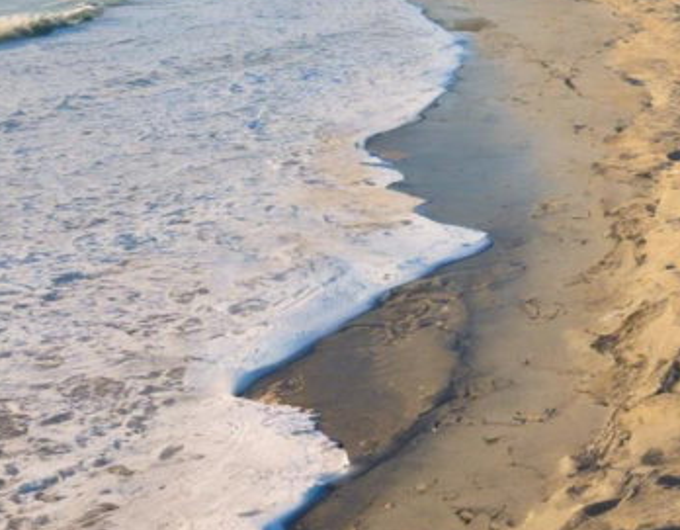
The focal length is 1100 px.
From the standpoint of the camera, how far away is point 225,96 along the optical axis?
35.4 ft

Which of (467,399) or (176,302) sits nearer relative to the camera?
(467,399)

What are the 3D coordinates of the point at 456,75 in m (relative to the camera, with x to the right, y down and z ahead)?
(1.25, -2.04, 11.66)

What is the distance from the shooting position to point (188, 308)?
18.3 feet

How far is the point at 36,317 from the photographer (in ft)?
18.2

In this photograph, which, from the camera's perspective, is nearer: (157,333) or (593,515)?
(593,515)

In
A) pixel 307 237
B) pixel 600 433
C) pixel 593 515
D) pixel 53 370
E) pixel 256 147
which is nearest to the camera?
pixel 593 515

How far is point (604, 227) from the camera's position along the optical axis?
20.6 ft

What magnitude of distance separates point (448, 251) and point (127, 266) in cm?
173

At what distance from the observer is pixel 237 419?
4.48 metres

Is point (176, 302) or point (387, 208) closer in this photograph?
point (176, 302)

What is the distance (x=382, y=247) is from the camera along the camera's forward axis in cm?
630

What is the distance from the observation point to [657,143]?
25.7 ft

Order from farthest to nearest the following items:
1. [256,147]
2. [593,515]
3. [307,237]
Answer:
[256,147]
[307,237]
[593,515]

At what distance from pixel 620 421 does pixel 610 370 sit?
500 mm

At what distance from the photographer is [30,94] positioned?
37.1ft

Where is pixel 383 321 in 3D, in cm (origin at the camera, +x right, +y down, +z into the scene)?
(22, 27, 531)

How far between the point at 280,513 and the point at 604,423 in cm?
124

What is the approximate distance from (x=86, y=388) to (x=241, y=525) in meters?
1.31

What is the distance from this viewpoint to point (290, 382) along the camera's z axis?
4.78 metres

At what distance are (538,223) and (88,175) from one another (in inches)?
132

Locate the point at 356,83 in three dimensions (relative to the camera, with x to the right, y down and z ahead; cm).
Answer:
(18, -190, 1146)

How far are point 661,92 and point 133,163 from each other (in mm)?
4687
